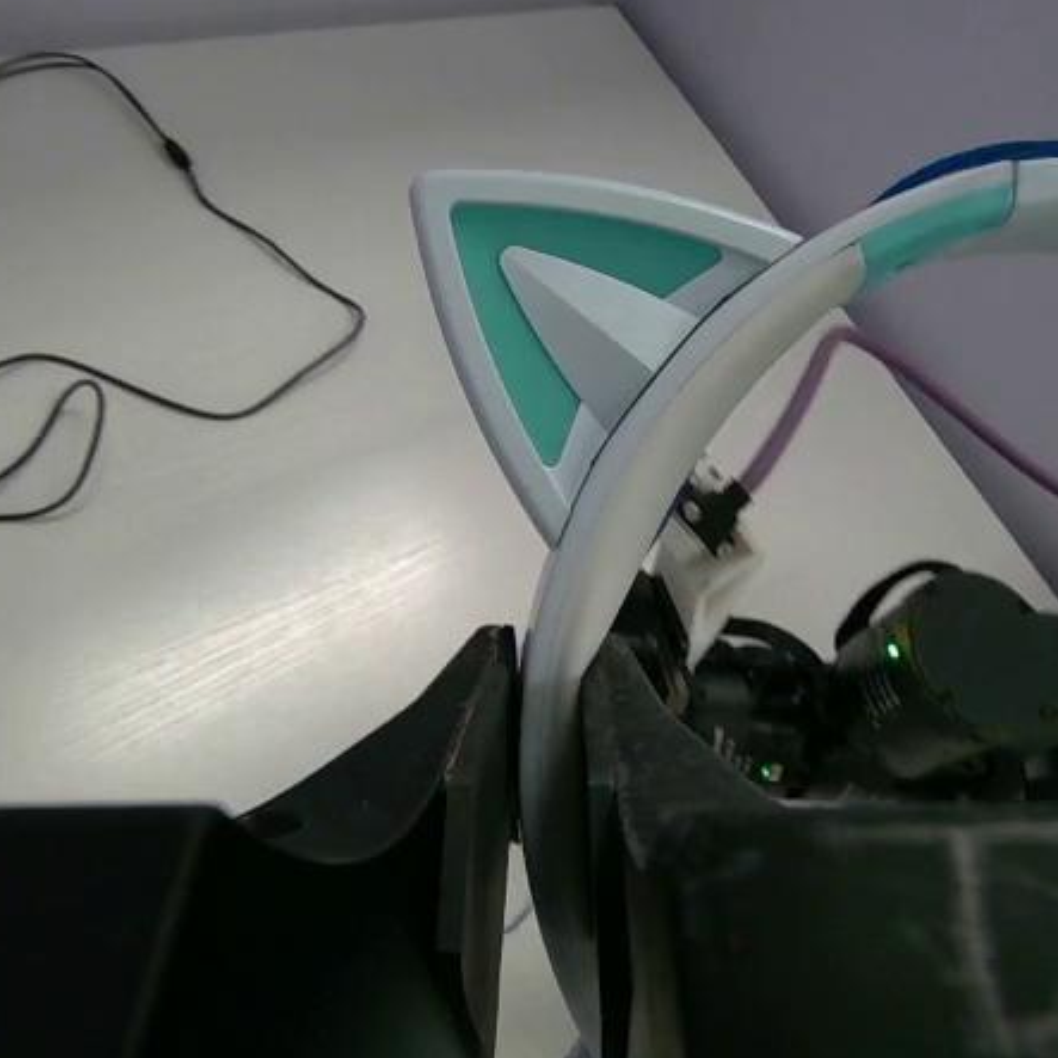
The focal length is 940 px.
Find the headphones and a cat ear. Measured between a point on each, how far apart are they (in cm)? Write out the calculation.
Headphones: at (614, 316), depth ≈ 12.3 cm
Cat ear: at (571, 283), depth ≈ 12.3 cm
Difference across the image ≈ 0.7 cm
Depth difference = 12.3 − 12.3 = 0.0 cm
Straight-line distance = √(difference across the image² + depth difference²) = √(0.7² + 0.0²) = 0.7 cm
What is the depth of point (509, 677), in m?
0.128
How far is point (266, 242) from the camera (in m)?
0.613
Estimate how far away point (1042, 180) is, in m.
0.123
